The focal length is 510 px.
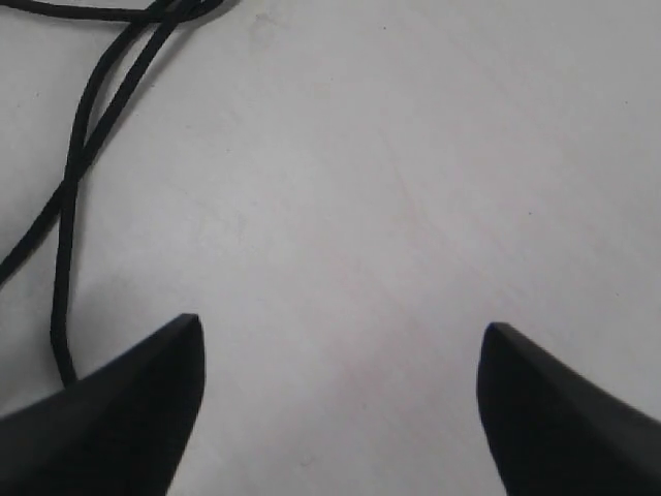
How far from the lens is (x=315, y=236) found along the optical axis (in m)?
0.272

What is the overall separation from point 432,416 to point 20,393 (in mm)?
200

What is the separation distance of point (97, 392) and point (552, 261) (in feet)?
0.867

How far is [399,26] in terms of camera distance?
0.304 m

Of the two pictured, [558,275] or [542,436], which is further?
[558,275]

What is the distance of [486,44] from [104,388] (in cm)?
29.6

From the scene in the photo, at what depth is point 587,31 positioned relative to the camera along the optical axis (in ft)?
1.056

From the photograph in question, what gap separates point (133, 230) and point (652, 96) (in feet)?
1.044

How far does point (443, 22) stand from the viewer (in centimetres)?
30.9

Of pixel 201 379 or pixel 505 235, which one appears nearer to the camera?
pixel 201 379

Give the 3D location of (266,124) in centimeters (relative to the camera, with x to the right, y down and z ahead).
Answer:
(-3.4, -5.6, 28.1)

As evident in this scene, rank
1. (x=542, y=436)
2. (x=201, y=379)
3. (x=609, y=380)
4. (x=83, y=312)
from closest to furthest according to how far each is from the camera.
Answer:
(x=542, y=436) → (x=201, y=379) → (x=83, y=312) → (x=609, y=380)

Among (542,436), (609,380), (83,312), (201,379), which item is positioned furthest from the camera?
(609,380)

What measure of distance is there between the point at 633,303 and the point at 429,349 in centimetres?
12.4

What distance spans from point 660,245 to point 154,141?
294 millimetres

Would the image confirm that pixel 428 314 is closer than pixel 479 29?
Yes

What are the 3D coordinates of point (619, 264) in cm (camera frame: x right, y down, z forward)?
(16.7, 2.2, 29.6)

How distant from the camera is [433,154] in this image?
291mm

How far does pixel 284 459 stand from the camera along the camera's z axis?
0.821 ft

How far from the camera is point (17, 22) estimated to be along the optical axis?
273mm

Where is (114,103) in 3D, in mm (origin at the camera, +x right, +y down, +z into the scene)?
(-112, -64, 267)

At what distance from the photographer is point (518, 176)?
296 mm

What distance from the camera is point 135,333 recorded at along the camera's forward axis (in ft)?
0.827
